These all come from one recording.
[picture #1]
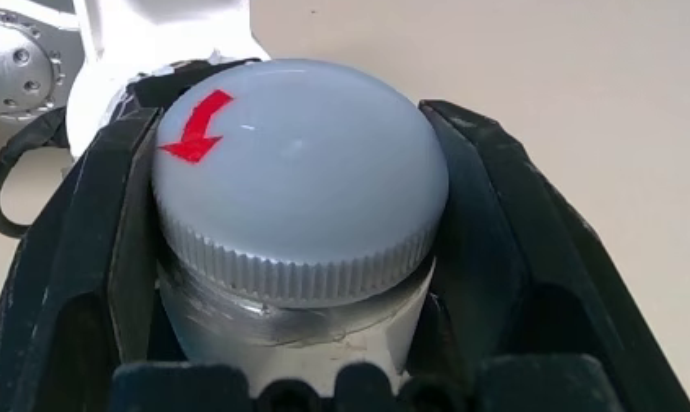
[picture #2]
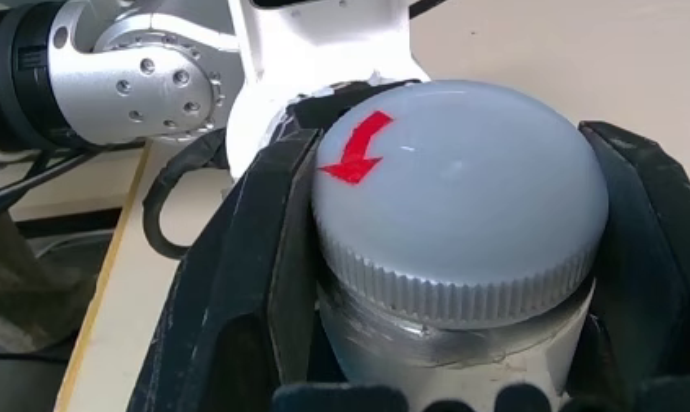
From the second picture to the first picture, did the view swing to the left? no
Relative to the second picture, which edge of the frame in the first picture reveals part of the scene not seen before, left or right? right
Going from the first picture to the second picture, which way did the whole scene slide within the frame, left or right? right
